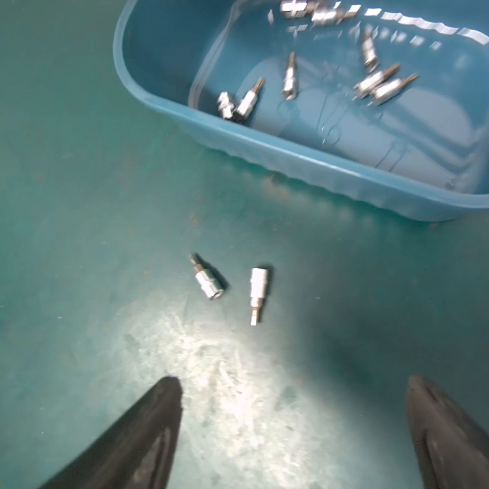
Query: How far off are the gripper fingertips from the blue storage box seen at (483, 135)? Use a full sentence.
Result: The blue storage box seen at (483, 135) is located 8.0 in from the end effector's fingertips.
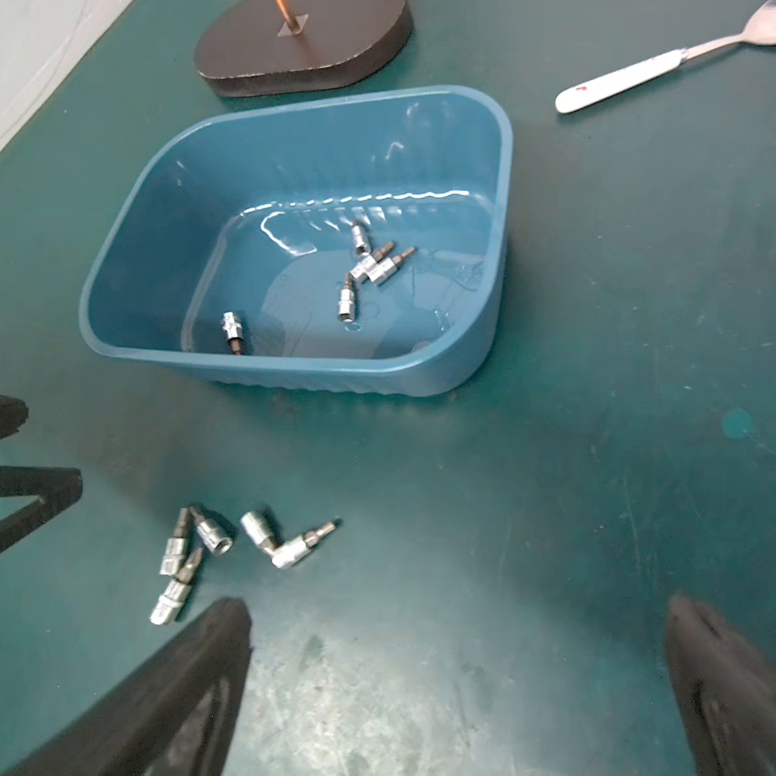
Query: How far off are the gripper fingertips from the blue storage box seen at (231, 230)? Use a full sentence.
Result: The blue storage box seen at (231, 230) is located 13.4 in from the end effector's fingertips.
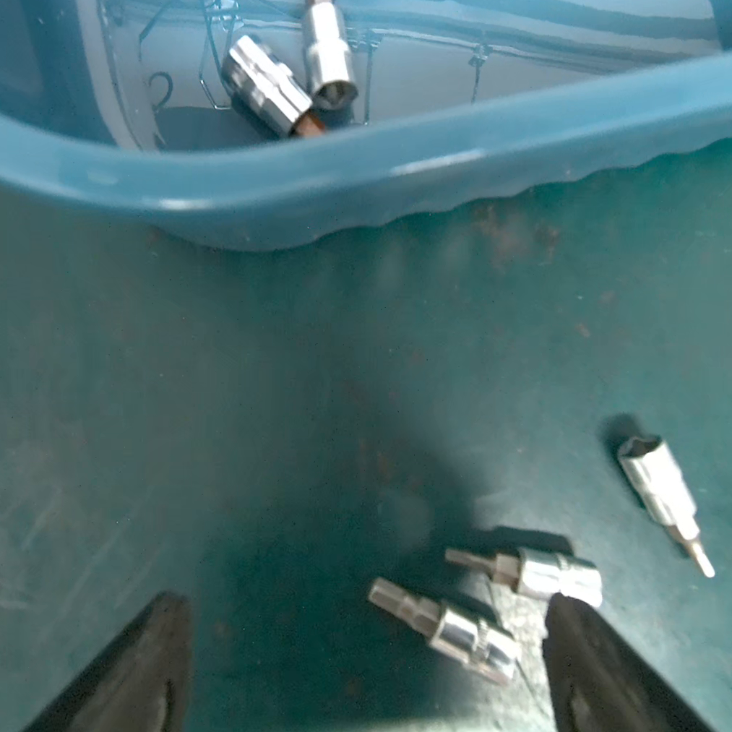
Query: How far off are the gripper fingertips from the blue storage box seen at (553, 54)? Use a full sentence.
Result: The blue storage box seen at (553, 54) is located 5.1 in from the end effector's fingertips.
